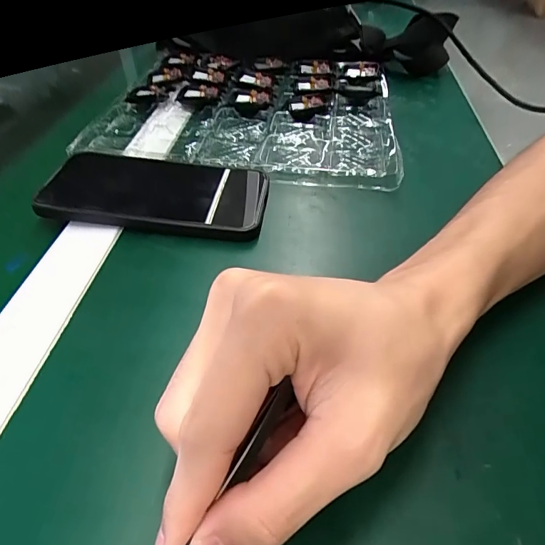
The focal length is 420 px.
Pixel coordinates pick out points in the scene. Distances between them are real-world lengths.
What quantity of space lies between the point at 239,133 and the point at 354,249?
0.599ft

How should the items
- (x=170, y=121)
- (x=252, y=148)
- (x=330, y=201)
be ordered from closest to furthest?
(x=330, y=201)
(x=252, y=148)
(x=170, y=121)

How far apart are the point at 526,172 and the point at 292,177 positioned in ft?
0.547

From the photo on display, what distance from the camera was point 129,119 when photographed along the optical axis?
430 millimetres

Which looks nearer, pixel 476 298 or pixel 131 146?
pixel 476 298

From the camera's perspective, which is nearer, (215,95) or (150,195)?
(150,195)

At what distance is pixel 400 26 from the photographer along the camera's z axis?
56.4cm

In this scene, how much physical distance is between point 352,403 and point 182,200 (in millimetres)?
212

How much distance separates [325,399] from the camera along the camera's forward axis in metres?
0.144

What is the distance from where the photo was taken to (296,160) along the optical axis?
36.1 cm

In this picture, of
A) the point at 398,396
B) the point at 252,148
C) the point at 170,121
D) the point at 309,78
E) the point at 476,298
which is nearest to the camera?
the point at 398,396

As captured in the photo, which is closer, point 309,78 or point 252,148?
point 252,148

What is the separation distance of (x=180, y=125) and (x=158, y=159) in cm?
8.2

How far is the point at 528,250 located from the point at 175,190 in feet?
0.768

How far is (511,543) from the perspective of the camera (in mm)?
161

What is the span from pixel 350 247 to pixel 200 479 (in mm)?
194

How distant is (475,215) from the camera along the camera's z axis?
0.234 m

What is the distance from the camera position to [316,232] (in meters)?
0.297

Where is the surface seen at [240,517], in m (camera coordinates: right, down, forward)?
(-0.010, 0.078, 0.132)

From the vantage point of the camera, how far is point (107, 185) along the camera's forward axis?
0.308 meters

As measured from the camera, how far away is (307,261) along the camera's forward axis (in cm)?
28.0

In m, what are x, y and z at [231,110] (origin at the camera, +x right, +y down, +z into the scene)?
(-0.041, -0.164, 0.420)

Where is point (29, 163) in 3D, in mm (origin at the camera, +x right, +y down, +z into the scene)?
(-257, -115, 439)
